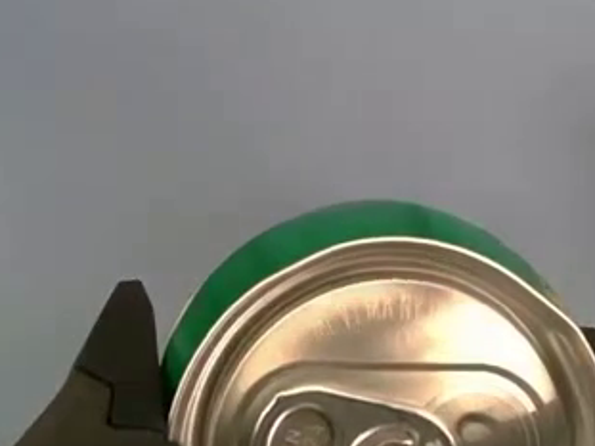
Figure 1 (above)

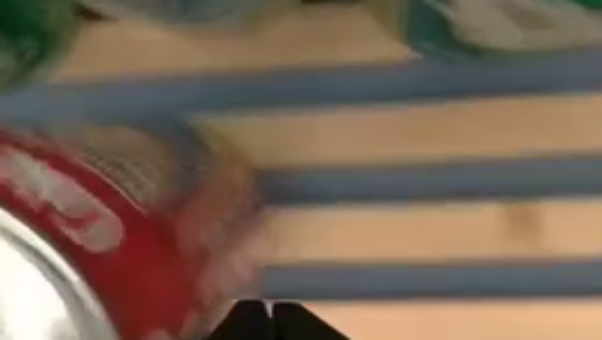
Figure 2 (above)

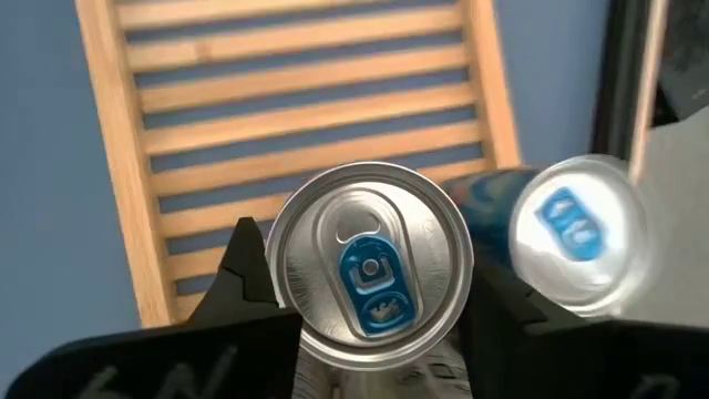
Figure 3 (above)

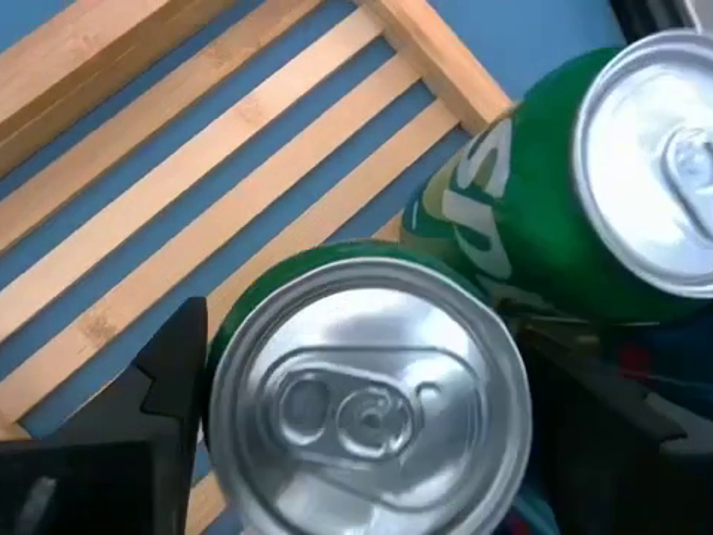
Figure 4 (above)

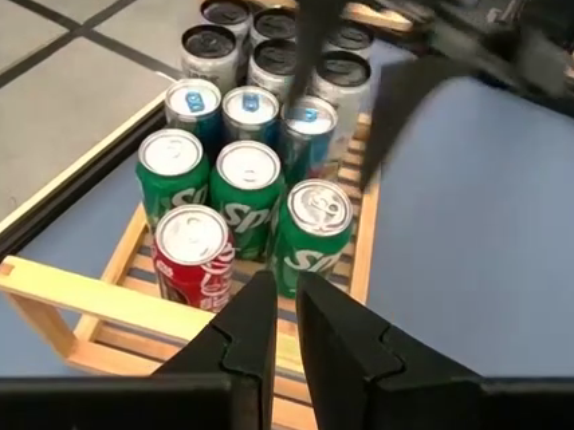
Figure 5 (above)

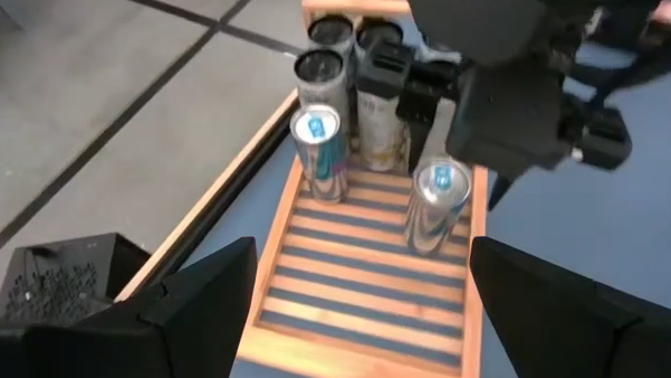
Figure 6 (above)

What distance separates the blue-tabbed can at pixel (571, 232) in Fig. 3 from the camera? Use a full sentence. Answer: In camera coordinates, the blue-tabbed can at pixel (571, 232) in Fig. 3 has a depth of 4.6 inches.
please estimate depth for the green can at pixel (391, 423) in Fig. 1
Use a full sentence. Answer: Relative to the camera, the green can at pixel (391, 423) in Fig. 1 sits at a depth of 3.1 inches.
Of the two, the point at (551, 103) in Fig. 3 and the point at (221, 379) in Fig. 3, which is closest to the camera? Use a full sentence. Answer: Depth-wise, of the point at (551, 103) in Fig. 3 and the point at (221, 379) in Fig. 3, the nearer is the point at (221, 379) in Fig. 3.
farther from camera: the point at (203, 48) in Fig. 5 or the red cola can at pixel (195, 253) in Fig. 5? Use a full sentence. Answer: Of the point at (203, 48) in Fig. 5 and the red cola can at pixel (195, 253) in Fig. 5, the one farther from the camera is the point at (203, 48) in Fig. 5.
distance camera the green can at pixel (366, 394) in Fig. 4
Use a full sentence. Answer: The range from the camera to the green can at pixel (366, 394) in Fig. 4 is 3.0 inches.
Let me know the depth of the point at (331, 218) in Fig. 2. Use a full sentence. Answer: As far as I can tell, the point at (331, 218) in Fig. 2 is 8.0 inches from the camera.
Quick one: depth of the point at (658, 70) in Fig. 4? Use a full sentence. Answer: Measured from the camera, the point at (658, 70) in Fig. 4 is 3.7 inches away.
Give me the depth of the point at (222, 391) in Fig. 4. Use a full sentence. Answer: The depth of the point at (222, 391) in Fig. 4 is 3.0 inches.
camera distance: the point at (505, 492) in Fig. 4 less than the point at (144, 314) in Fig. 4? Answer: yes
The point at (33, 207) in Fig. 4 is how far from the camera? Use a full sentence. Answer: In camera coordinates, the point at (33, 207) in Fig. 4 has a depth of 7.4 inches.
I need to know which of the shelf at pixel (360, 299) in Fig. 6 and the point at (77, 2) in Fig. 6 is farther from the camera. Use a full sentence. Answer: Of the shelf at pixel (360, 299) in Fig. 6 and the point at (77, 2) in Fig. 6, the one farther from the camera is the point at (77, 2) in Fig. 6.
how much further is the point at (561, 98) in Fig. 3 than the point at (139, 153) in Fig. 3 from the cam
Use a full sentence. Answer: Compared with the point at (139, 153) in Fig. 3, the point at (561, 98) in Fig. 3 is farther from the lens by 1.9 inches.
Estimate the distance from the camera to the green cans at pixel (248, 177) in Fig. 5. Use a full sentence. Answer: The green cans at pixel (248, 177) in Fig. 5 is at a depth of 14.4 inches.
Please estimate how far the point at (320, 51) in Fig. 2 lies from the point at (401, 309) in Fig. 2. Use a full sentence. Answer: Taking depth into account, the point at (320, 51) in Fig. 2 and the point at (401, 309) in Fig. 2 are 2.9 inches apart.
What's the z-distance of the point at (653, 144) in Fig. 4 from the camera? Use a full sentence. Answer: The estimated depth of the point at (653, 144) in Fig. 4 from the camera is 3.6 inches.
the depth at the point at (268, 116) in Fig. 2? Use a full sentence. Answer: The distance from the camera to the point at (268, 116) in Fig. 2 is 7.9 inches.
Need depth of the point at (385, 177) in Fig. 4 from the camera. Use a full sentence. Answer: The depth at the point at (385, 177) in Fig. 4 is 8.3 inches.
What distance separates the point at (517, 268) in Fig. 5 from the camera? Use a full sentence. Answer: The distance between the lens and the point at (517, 268) in Fig. 5 is 20.1 inches.
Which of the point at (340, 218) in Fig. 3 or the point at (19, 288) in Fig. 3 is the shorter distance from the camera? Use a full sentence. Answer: In the depth comparison of the point at (340, 218) in Fig. 3 and the point at (19, 288) in Fig. 3, the closer one is the point at (340, 218) in Fig. 3.
